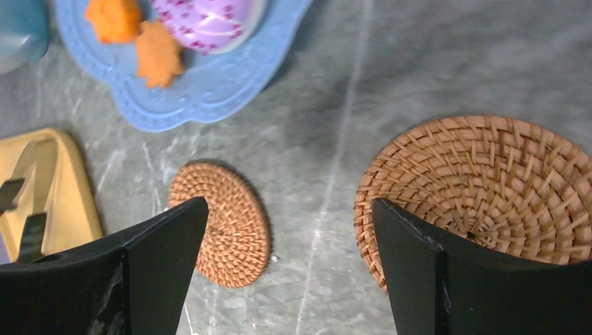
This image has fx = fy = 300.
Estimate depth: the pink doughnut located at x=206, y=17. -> 0.143 m.
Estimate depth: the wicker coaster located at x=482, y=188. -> 0.129 m.
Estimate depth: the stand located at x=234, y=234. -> 0.213 m.
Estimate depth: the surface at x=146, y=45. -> 0.198 m.
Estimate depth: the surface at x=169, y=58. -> 0.190 m.
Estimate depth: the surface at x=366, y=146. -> 0.156 m.
